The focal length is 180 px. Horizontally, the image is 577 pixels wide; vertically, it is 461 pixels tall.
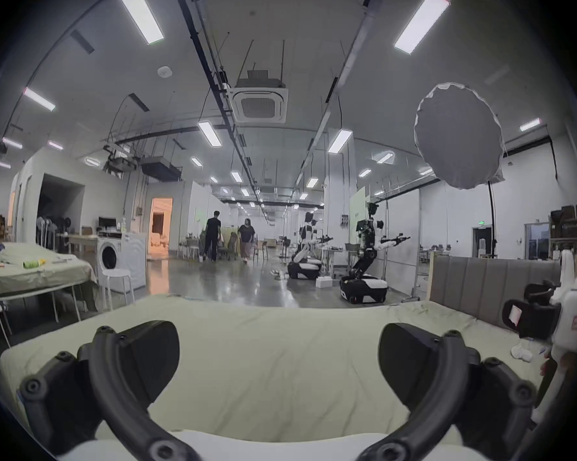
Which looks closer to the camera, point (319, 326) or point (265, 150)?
point (319, 326)

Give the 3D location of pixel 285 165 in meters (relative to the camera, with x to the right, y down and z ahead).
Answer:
(-0.110, -3.250, 8.750)

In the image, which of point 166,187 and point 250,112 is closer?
point 250,112

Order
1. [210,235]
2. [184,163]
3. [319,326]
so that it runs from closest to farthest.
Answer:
[319,326] < [210,235] < [184,163]

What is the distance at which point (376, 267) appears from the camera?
12.254 feet

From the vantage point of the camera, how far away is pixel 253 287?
10.510 ft

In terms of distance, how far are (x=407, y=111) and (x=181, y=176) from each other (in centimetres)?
934.1

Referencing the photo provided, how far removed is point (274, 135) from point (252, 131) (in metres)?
0.911

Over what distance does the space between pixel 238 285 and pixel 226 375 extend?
10.044 ft

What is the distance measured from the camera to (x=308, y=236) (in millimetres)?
4178

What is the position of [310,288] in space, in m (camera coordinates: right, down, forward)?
(0.418, 1.091, 3.314)

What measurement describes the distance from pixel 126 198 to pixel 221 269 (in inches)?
211.63

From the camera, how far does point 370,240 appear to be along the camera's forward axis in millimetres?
2626

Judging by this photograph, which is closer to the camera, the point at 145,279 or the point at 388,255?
the point at 145,279

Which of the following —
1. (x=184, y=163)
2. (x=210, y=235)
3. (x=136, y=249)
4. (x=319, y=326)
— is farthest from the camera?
(x=184, y=163)

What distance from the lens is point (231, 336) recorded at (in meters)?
0.633

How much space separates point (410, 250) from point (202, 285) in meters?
3.650

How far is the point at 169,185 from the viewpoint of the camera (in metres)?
6.569

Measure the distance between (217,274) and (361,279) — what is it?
10.444ft

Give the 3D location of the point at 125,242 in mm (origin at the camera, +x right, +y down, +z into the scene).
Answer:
(-2162, 137, 1788)

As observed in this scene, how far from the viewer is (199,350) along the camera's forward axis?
0.486 m

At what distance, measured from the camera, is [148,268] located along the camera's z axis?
3.520m

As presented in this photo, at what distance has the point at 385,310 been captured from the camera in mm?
987
